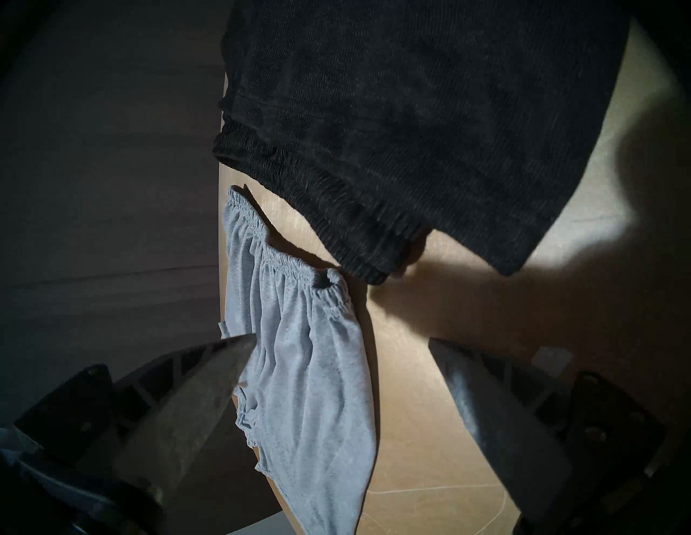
(1) Pick the nearer of point (405, 352) and the grey shorts @ (310, 373).
Solution: point (405, 352)
(2) what is distance of the black waistband @ (336, 209) to the camera
A rough figure will do.
Solution: 12 cm
(3) Less than 53 cm between the lens and point (278, 400)?
Solution: yes
